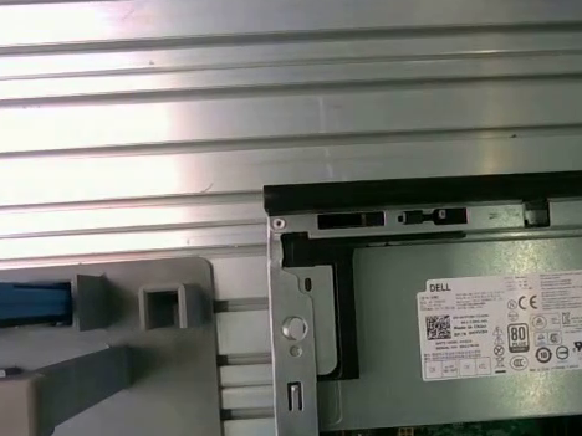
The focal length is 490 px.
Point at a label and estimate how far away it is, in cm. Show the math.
Location: (514, 323)
Edges: (505, 276), (512, 373)
Apparent size = sqrt((512 - 505)^2 + (373 - 276)^2) = 97 px
Actual size: about 4.1 cm
Depth = focal length * actual size / apparent size = 490 * 4.1 / 97 = 20.7 cm
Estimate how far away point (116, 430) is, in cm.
35.2
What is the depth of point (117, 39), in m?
0.36
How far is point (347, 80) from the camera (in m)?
0.37
